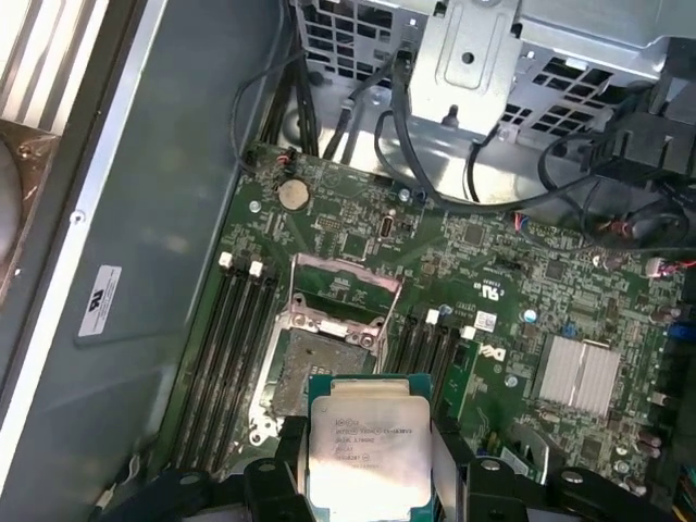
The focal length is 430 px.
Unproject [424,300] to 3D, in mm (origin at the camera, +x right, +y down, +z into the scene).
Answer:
(52, 23, 285)

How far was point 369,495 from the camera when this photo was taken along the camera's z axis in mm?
150

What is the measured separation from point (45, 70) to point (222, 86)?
195 millimetres

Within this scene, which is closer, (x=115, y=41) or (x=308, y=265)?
(x=115, y=41)

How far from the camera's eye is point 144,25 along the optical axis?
145mm

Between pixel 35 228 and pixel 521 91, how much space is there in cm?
25.6

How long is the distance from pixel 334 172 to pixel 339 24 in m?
0.089

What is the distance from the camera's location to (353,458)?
0.498ft

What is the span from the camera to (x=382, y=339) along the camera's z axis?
10.97 inches

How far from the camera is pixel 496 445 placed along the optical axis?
260mm

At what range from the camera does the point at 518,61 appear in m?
0.213

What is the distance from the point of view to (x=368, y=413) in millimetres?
155

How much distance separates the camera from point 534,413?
0.912 feet

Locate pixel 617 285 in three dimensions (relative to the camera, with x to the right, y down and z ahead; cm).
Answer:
(18.0, 1.3, 28.3)

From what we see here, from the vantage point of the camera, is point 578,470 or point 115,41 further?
point 115,41

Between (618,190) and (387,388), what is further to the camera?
(618,190)

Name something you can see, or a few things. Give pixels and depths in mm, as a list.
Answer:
- silver heatsink (583, 374): 270 mm
- chip (368, 442): 153 mm
- cpu cover (300, 288): 287 mm

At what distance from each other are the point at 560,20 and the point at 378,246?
15.8 cm
